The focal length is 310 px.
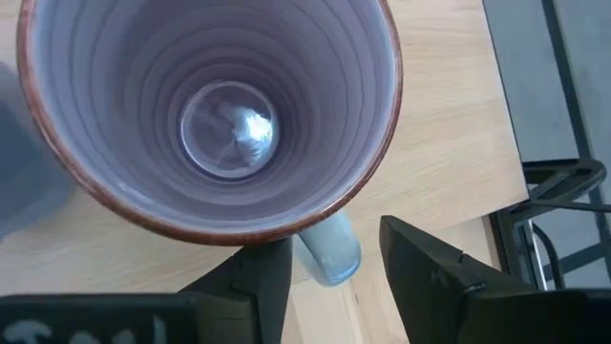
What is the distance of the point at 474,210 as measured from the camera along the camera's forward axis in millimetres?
210

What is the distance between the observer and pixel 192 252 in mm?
164

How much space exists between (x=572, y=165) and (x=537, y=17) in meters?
1.630

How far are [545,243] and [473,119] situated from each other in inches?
4.55

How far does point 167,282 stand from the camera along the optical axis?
0.160 metres

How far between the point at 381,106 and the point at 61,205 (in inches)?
6.19

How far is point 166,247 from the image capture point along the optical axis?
160 mm

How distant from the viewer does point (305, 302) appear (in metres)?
0.223

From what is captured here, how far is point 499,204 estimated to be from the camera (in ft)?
0.706

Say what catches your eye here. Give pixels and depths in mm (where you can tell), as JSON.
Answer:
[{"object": "lavender mug", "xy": [206, 105], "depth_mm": 137}, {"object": "handle", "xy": [327, 250]}]

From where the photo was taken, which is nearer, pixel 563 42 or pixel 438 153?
pixel 438 153

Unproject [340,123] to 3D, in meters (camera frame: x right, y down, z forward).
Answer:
(0.011, -0.016, 0.101)

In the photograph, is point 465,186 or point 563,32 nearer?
point 465,186

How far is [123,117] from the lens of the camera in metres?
0.092

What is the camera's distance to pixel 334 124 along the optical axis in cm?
10.4

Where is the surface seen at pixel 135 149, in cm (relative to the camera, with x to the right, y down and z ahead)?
(-5.1, -0.7, 9.2)

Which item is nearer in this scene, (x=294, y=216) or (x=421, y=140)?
(x=294, y=216)

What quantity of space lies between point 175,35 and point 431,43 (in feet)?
0.557
